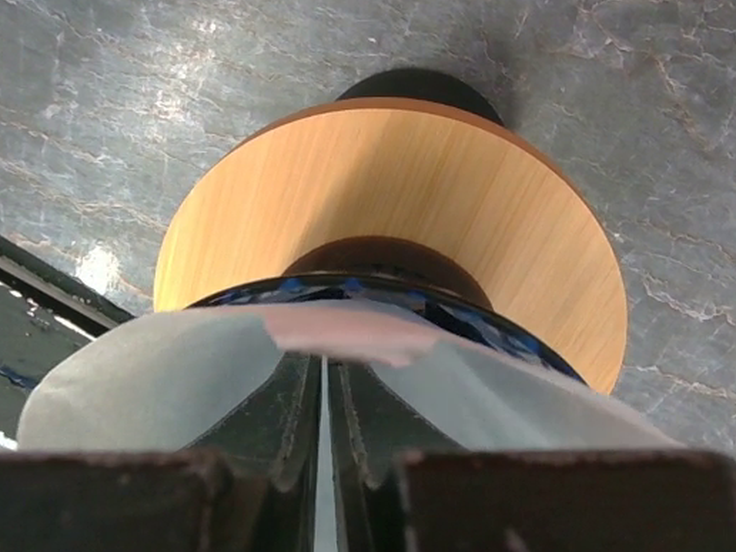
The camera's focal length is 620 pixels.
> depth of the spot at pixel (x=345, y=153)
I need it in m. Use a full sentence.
Seen from the camera, the spot at pixel (x=345, y=153) lies at a depth of 0.135 m.
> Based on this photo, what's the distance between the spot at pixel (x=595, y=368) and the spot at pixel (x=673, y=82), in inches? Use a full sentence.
The estimated distance from the spot at pixel (x=673, y=82) to the spot at pixel (x=595, y=368) is 6.0 in.
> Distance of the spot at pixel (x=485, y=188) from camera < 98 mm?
no
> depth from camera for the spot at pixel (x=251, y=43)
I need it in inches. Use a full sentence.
The distance between the lens and the spot at pixel (x=251, y=43) is 10.4 in.
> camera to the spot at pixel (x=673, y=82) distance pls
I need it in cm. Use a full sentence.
From the viewpoint of this photo, the spot at pixel (x=673, y=82) is 25.6 cm away.
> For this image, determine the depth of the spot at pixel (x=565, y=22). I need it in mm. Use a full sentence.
The depth of the spot at pixel (x=565, y=22) is 249 mm.
